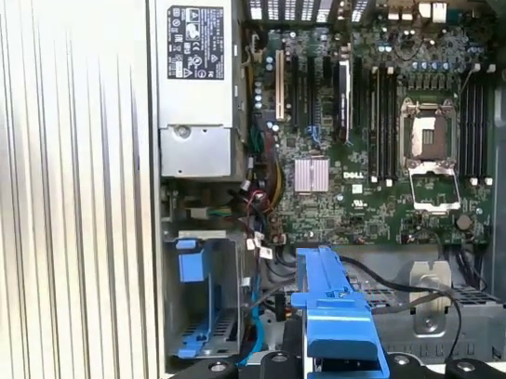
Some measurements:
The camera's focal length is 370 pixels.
Can I get the width of the square silver chip seen at x=311, y=171? Reply in plain English.

About 45 millimetres, judging by the image.

